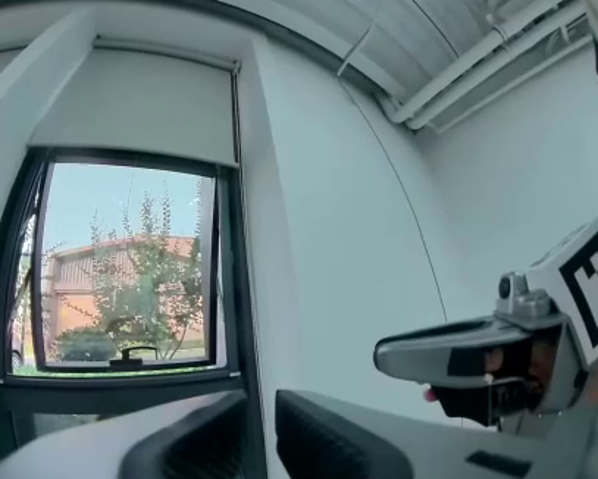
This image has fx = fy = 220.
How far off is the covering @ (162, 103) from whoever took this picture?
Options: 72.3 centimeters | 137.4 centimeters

72.3 centimeters

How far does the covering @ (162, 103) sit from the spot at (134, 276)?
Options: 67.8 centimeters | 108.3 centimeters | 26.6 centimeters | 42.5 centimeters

67.8 centimeters

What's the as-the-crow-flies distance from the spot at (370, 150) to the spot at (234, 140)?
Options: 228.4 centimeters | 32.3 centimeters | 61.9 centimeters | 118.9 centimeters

61.9 centimeters

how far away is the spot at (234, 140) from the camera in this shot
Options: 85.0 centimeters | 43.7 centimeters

85.0 centimeters

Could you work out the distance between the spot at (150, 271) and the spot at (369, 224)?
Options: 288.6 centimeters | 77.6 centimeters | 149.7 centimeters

77.6 centimeters

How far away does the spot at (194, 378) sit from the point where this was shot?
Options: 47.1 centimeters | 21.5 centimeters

47.1 centimeters

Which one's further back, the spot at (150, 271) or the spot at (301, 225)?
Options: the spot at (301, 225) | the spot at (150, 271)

the spot at (150, 271)

